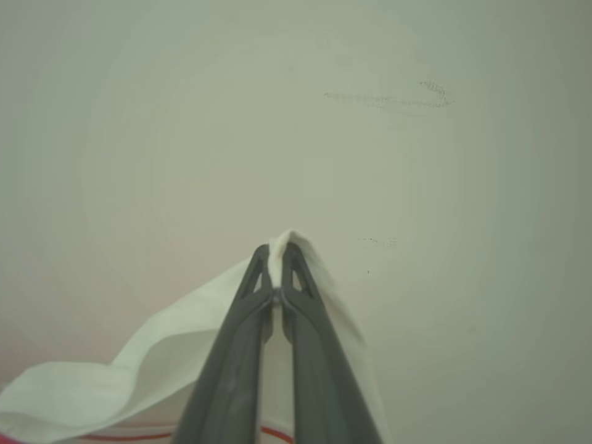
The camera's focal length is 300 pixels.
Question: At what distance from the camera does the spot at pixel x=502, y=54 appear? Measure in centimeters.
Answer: approx. 29.7 cm

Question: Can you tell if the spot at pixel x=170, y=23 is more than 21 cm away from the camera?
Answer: yes

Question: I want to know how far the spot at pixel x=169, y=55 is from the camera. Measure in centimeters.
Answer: approx. 30.4 cm

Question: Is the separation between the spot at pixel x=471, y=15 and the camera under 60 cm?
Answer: yes

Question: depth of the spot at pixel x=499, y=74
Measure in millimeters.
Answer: approx. 297 mm

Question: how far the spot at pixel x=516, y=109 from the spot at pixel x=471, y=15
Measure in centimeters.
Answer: approx. 9.8 cm

